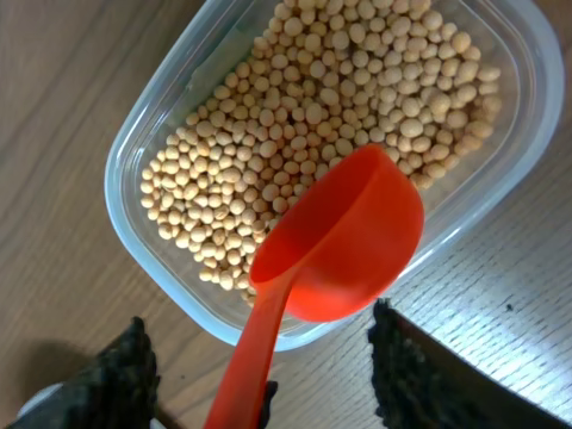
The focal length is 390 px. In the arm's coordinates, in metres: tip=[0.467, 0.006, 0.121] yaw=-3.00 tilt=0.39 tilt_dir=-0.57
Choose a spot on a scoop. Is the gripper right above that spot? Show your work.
Scoop: pixel (334, 254)
Spot straight below the gripper: (320, 236)
Gap right in the image ≈ 0.018 m
Gap up in the image ≈ 0.021 m, ignoring height (the point only appears below the landing spot because of the viewpoint)
Image right, in the arm's axes = (cos(yaw), sin(yaw)) = (cos(-3.00), sin(-3.00)) = (-0.990, -0.141)
Image up, in the arm's axes = (-sin(yaw), cos(yaw)) = (0.141, -0.990)
Move = gap right × image right + gap up × image up = 0.018 × (-0.990, -0.141) + 0.021 × (0.141, -0.990) = (-0.015, -0.023) m
Goal = tip + move = (0.467, 0.006) + (-0.015, -0.023) = (0.452, -0.017) m
Length of the move = √((-0.015)² + (-0.023)²) = 0.027 m
Lined up (within 0.02 m)? 0.027 ≥ 0.02, so no
